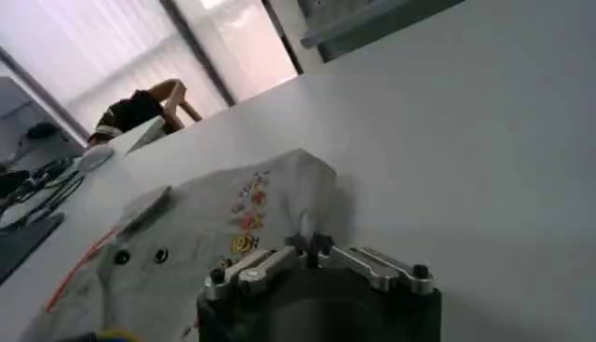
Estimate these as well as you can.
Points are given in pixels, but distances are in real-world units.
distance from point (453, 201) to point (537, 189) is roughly 1.8 inches
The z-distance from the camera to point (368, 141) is 11.5 inches.
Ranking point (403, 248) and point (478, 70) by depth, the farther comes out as point (478, 70).
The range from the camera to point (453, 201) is 7.7 inches.
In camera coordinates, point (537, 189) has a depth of 6.9 inches.
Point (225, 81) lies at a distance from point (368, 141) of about 67.5 inches.
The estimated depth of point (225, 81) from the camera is 72.3 inches.
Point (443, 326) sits 5.8 inches from the camera.
